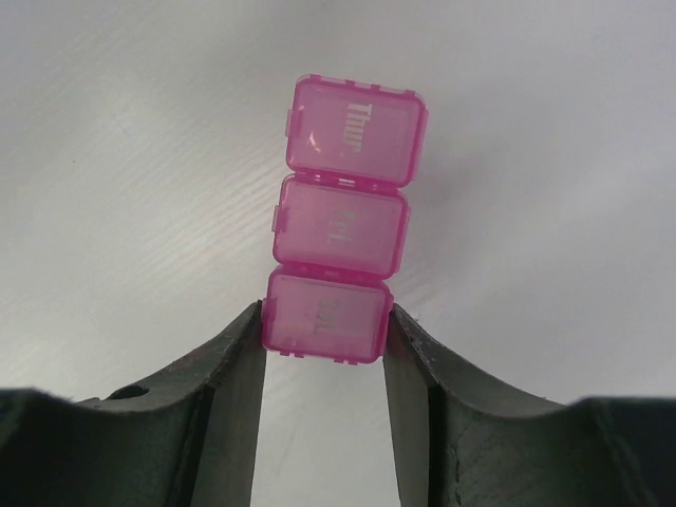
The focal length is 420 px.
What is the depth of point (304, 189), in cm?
12.5
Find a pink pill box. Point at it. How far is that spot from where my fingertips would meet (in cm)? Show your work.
Where the fingertips would meet: pixel (327, 313), depth: about 14.9 cm
Pink pill box: pixel (336, 226), depth: about 12.7 cm
Forward = object depth - fingertip depth = 12.7 - 14.9 = -2.2 cm
Right of the fingertips: about 0.3 cm
Down from the fingertips: about -2.9 cm
Total distance = sqrt(forward^2 + right^2 + down^2) = sqrt((-2.2)^2 + 0.3^2 + (-2.9)^2) = 3.7 cm
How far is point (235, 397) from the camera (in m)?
0.10
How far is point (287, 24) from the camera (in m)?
0.18
